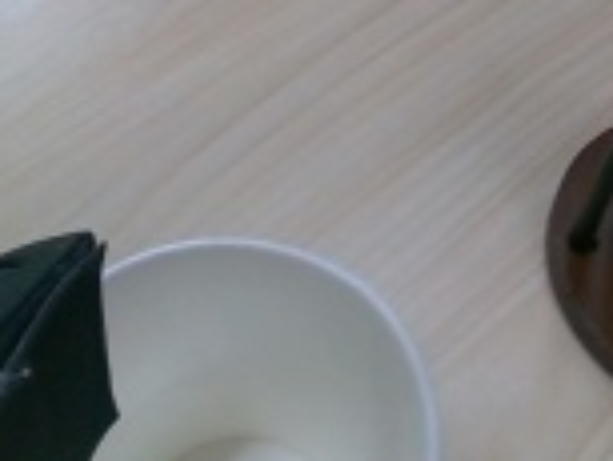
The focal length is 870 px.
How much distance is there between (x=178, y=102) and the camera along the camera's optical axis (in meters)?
0.282

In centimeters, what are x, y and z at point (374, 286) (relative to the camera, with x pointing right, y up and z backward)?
(2.0, -1.6, -24.7)

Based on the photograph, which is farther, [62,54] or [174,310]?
[62,54]

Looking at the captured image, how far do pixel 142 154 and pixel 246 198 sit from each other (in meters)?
0.036

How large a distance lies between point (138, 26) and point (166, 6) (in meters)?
0.013

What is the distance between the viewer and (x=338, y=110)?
0.282 meters

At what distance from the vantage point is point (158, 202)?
0.261m

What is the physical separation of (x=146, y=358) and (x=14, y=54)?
0.493 ft

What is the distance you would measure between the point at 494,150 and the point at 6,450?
0.728ft

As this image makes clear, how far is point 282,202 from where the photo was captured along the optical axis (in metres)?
0.262

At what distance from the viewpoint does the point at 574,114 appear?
0.932 feet

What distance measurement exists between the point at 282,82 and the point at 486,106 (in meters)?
0.068

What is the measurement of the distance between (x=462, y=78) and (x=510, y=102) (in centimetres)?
1.8

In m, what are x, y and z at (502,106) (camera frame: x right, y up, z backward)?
(0.065, 0.041, -0.285)

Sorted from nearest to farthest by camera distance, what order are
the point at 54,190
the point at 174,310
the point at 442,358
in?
1. the point at 174,310
2. the point at 442,358
3. the point at 54,190

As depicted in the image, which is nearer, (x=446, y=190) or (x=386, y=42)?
(x=446, y=190)

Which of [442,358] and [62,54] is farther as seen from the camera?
[62,54]

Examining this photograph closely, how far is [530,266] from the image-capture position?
0.252 m

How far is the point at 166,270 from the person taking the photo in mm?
162

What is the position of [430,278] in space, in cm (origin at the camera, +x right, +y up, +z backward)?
(3.6, -1.4, -24.9)

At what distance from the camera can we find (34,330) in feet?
0.265

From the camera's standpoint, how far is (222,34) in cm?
29.9

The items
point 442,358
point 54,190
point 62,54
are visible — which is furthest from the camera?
point 62,54
